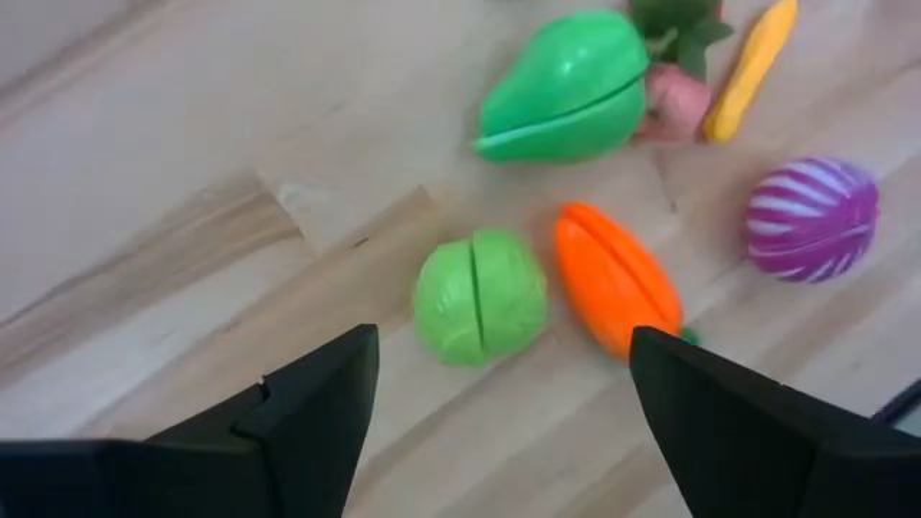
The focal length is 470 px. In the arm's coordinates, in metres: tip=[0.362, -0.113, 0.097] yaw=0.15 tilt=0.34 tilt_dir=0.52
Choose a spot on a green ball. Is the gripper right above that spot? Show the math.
Green ball: at (481, 285)
Where the gripper would land: (444, 284)
Offset right in the image ≈ 0.012 m
Offset up in the image ≈ 0.000 m
Image right, in the arm's axes = (cos(yaw), sin(yaw)) = (cos(0.15), sin(0.15)) = (0.989, 0.149)
Image up, in the arm's axes = (-sin(yaw), cos(yaw)) = (-0.149, 0.989)
Move = offset right × image right + offset up × image up = 0.012 × (0.989, 0.149) + 0.000 × (-0.149, 0.989) = (0.012, 0.002) m
Goal = tip + move = (0.362, -0.113) + (0.012, 0.002) = (0.374, -0.111) m
Distance to move = √(0.012² + 0.002²) = 0.012 m
Lined up (within 0.02 m)? 0.012 < 0.02, so yes
